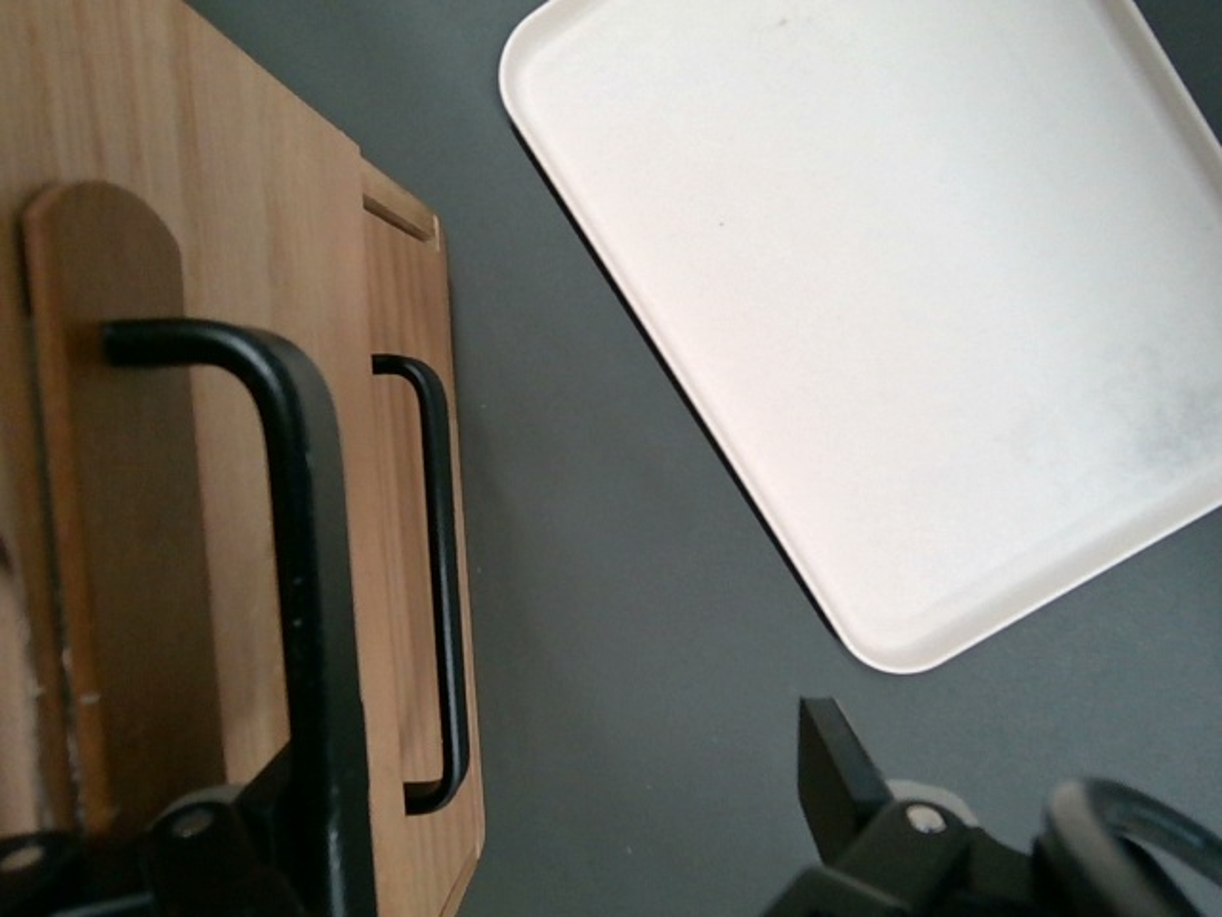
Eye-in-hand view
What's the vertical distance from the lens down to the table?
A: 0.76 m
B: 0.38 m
B
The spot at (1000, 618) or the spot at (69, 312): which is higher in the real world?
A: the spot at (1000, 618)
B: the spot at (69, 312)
B
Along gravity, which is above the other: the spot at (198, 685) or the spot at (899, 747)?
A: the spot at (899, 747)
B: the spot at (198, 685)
B
